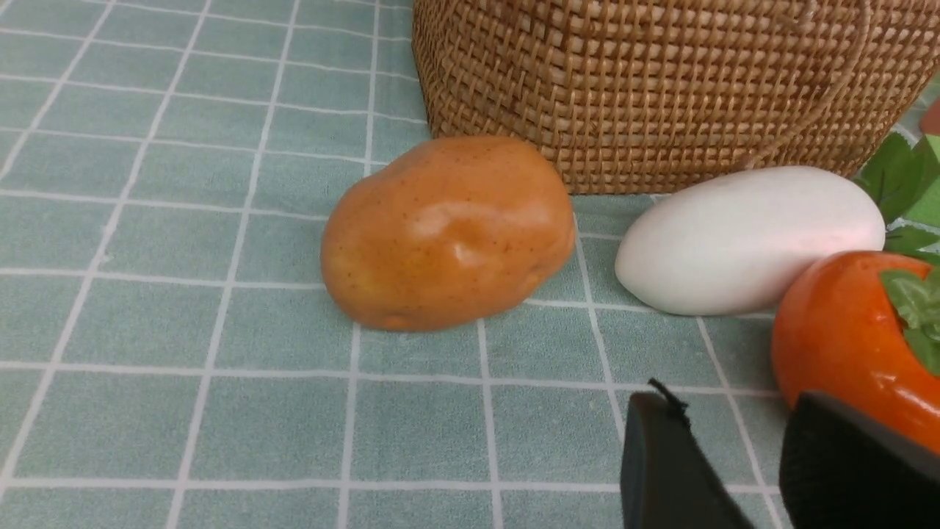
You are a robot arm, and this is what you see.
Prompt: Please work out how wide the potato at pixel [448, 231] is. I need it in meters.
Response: Something like 0.091 m.

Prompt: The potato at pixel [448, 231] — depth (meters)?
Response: That's 0.216 m.

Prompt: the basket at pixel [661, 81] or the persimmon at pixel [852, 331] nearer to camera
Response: The persimmon, it seems.

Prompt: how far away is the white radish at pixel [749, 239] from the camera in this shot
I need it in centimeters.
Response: It's about 26.0 cm away.

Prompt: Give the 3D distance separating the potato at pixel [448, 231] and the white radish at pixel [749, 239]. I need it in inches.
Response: Close to 4.9 in.

